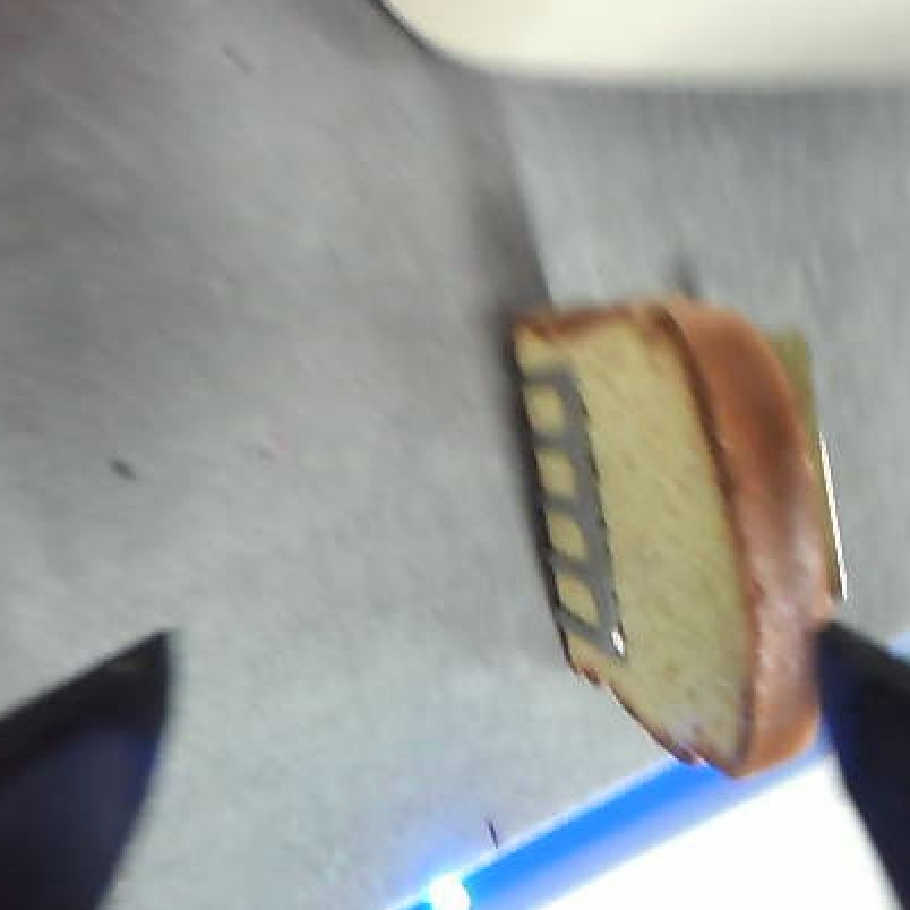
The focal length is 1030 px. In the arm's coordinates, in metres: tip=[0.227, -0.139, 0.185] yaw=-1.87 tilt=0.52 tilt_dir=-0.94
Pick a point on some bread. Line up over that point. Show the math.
Bread: at (673, 530)
Where the gripper would land: (301, 575)
Error right in the image ≈ 0.074 m
Error up in the image ≈ 0.014 m
Image right, in the arm's axes = (cos(yaw), sin(yaw)) = (cos(-1.87), sin(-1.87)) = (-0.295, -0.956)
Image up, in the arm's axes = (-sin(yaw), cos(yaw)) = (0.956, -0.295)
Move = error right · image right + error up · image up = 0.074 · (-0.295, -0.956) + 0.014 · (0.956, -0.295) = (-0.008, -0.075) m
Target = tip + move = (0.227, -0.139) + (-0.008, -0.075) = (0.219, -0.214) m
Length of the move = √((-0.008)² + (-0.075)²) = 0.075 m
Already lined up (within 0.02 m)? 0.075 ≥ 0.02, so no
